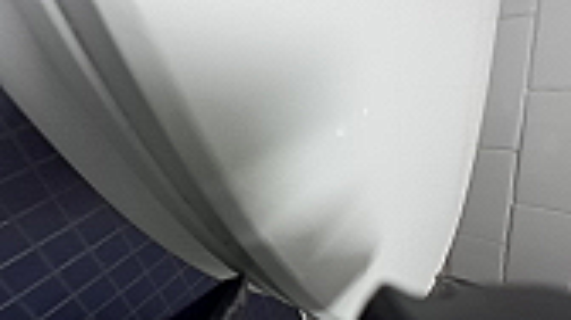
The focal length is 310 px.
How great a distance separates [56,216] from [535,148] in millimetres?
638

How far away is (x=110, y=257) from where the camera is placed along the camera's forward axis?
0.508m

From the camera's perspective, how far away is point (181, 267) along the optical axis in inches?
24.08

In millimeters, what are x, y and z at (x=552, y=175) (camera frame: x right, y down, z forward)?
(314, 9, 349)

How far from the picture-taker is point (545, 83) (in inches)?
12.42

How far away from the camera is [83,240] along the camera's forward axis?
0.476 m

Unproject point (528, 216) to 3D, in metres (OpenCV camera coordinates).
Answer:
(0.317, 0.062, 0.386)

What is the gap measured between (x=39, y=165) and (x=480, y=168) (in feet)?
1.978

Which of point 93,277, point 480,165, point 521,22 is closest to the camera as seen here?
point 521,22

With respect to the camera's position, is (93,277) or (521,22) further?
(93,277)

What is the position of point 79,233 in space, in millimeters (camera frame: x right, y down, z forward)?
(-312, 102, 470)

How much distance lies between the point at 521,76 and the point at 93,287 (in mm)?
658

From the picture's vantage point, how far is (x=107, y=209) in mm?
496

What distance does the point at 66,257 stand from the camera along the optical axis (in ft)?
1.510

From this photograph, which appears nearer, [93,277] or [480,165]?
[480,165]

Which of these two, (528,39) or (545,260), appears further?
(545,260)

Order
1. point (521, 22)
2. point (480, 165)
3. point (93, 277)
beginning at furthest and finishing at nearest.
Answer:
1. point (93, 277)
2. point (480, 165)
3. point (521, 22)

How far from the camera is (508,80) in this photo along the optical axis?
1.095 ft

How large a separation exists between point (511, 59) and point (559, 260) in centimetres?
26.8

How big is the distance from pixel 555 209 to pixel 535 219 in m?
0.027

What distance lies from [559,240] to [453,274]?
17.0cm

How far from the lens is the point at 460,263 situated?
49.0 centimetres

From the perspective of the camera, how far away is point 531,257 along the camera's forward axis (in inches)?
16.08
